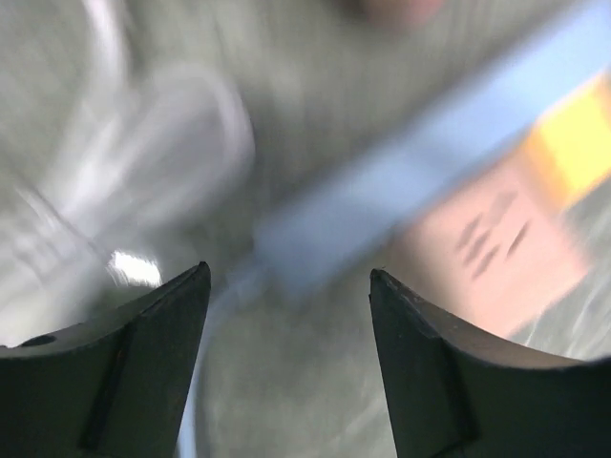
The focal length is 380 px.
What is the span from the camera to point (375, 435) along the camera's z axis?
21.4cm

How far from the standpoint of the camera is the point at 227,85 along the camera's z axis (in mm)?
155

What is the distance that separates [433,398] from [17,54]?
0.581 feet

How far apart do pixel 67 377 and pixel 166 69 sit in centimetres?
12.6

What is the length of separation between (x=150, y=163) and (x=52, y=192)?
0.131ft

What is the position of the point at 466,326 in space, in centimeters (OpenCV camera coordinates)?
(3.9, 2.3, 8.9)

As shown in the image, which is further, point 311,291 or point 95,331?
point 311,291

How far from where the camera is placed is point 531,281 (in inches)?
5.65

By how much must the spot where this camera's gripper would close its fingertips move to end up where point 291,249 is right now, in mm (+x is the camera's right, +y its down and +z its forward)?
(0, -9, 28)

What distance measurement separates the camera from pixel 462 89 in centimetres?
17.7

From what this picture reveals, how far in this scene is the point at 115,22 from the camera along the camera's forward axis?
0.14 metres

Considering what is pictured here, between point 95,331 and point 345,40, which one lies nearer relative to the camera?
point 95,331

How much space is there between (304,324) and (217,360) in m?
0.05

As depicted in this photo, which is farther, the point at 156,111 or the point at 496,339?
the point at 156,111

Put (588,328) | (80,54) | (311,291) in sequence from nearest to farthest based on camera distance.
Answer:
(80,54) < (311,291) < (588,328)

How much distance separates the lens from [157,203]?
0.16 metres

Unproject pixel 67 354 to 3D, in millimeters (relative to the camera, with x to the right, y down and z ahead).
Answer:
(-41, 21, 64)

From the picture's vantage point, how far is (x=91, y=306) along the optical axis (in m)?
0.16

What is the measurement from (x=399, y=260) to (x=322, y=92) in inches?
3.31

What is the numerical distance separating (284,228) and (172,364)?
0.269 feet

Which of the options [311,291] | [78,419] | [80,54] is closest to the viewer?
[78,419]

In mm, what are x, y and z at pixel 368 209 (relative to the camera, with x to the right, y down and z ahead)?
(31, -11, 179)

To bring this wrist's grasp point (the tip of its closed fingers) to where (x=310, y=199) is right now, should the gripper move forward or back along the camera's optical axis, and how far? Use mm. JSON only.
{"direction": "forward", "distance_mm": 24}

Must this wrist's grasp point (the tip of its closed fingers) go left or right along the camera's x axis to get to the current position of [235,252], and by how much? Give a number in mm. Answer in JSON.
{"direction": "left", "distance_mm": 26}

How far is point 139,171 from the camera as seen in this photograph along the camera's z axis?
0.509 ft

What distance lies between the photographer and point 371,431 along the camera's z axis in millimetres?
213

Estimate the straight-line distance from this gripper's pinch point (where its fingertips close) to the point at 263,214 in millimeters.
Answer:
36
